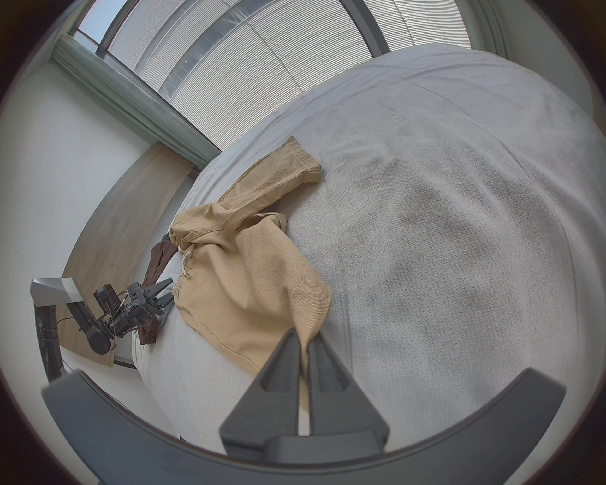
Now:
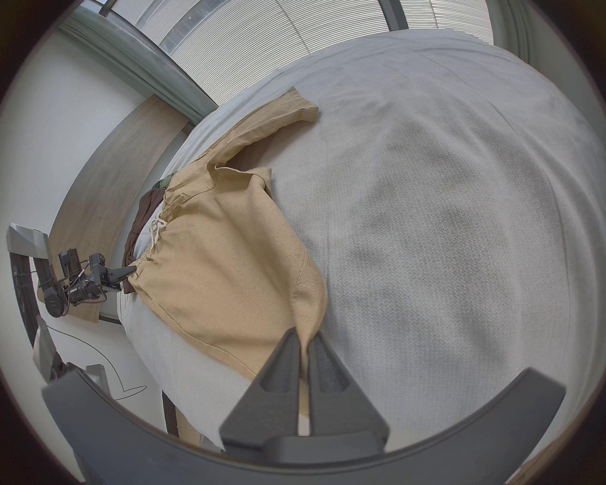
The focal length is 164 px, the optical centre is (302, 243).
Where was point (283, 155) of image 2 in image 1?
[292, 221]
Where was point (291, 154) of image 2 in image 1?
[300, 222]
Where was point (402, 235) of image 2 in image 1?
[421, 322]
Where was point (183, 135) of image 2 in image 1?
[190, 181]
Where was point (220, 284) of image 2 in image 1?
[243, 361]
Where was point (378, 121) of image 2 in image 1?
[387, 182]
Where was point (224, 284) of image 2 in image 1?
[247, 362]
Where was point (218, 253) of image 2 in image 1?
[237, 330]
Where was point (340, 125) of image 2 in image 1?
[346, 187]
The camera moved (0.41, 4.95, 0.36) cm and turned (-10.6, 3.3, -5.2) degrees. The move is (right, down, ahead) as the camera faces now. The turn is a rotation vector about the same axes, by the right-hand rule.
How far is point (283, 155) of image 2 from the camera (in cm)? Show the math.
Match in image 1: (292, 221)
Lens distortion: too large to triangulate
Depth ≈ 20.7 cm
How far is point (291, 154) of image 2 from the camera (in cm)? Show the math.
Match in image 1: (300, 222)
Lens distortion: too large to triangulate
Depth ≈ 19.8 cm
